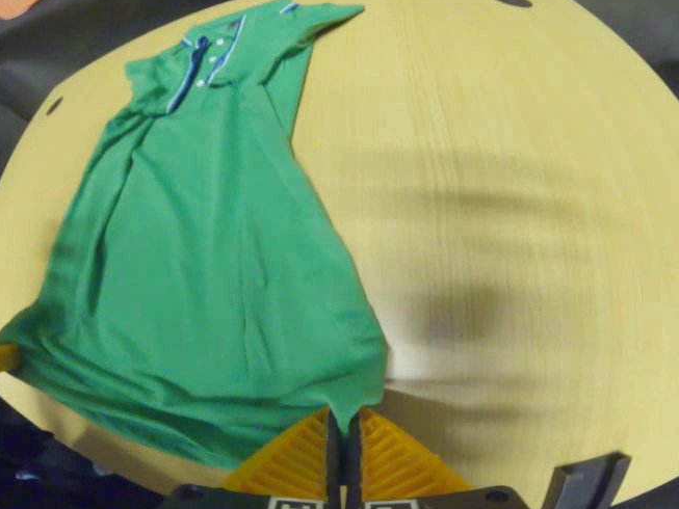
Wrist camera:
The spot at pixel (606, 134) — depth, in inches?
7.3 inches.
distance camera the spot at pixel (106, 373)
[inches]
7.9 inches.
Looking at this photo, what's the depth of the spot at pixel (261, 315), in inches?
7.7 inches.
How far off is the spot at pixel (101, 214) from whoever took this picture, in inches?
9.9 inches.
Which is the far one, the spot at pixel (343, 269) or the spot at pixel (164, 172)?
The spot at pixel (164, 172).
